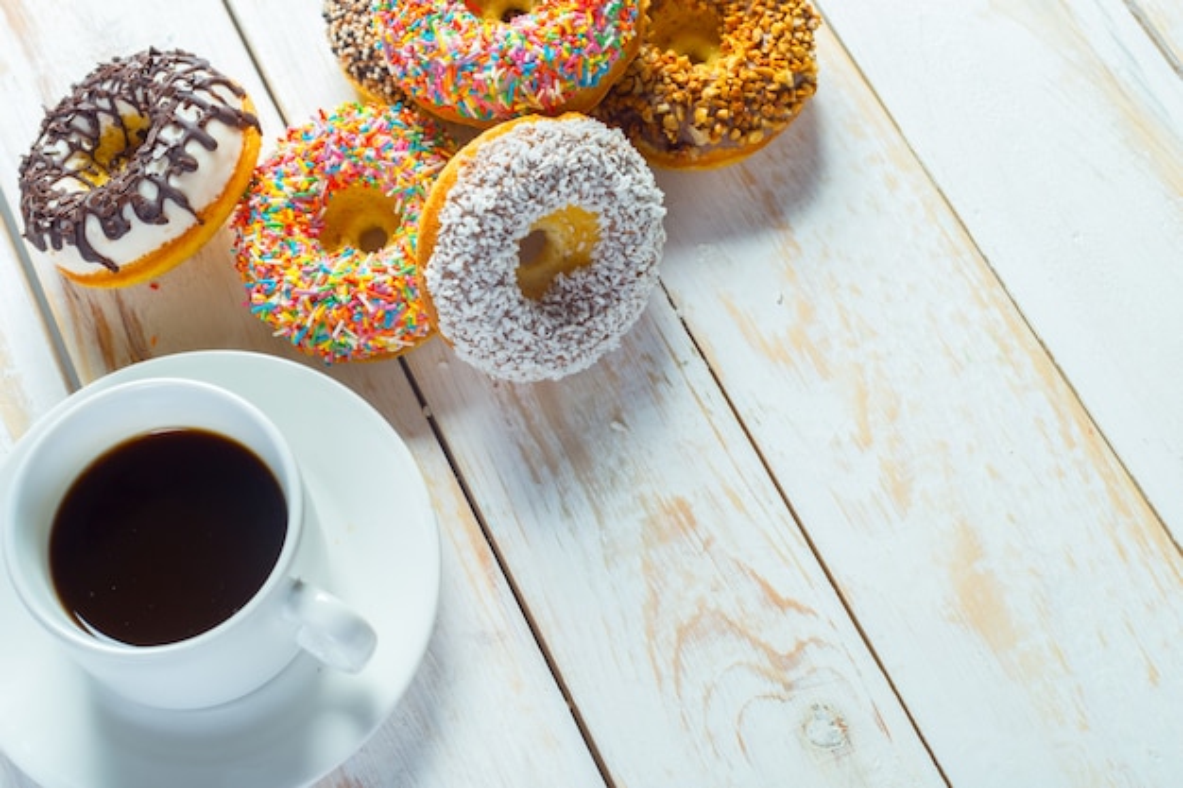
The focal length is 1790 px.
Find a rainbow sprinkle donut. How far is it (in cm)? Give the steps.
Pixel: (341, 231)
Opposite edges: (314, 354), (369, 104)
Size in the image = √((369 − 314)² + (354 − 104)²) = 256 px
Real size ≈ 8.2 cm
Distance from the camera = focal length × real size ÷ size in the image = 1790 × 8.2 ÷ 256 = 57.3 cm
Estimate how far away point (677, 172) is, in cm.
61.4
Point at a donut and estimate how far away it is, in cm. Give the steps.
Pixel: (541, 246)
Opposite edges: (488, 373), (594, 119)
Size in the image = √((594 − 488)² + (373 − 119)²) = 275 px
Real size ≈ 8.5 cm
Distance from the camera = focal length × real size ÷ size in the image = 1790 × 8.5 ÷ 275 = 55.3 cm
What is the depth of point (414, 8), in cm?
57.0
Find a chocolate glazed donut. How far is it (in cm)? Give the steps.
Pixel: (137, 165)
Opposite edges: (42, 250), (229, 80)
Size in the image = √((229 − 42)² + (250 − 80)²) = 253 px
Real size ≈ 7.9 cm
Distance from the camera = focal length × real size ÷ size in the image = 1790 × 7.9 ÷ 253 = 55.9 cm
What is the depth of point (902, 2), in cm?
63.5
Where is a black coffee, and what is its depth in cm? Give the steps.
Pixel: (167, 535)
Opposite edges: (59, 596), (273, 477)
Size in the image = √((273 − 59)² + (596 − 477)²) = 245 px
Real size ≈ 6.9 cm
Distance from the camera = focal length × real size ÷ size in the image = 1790 × 6.9 ÷ 245 = 50.4 cm
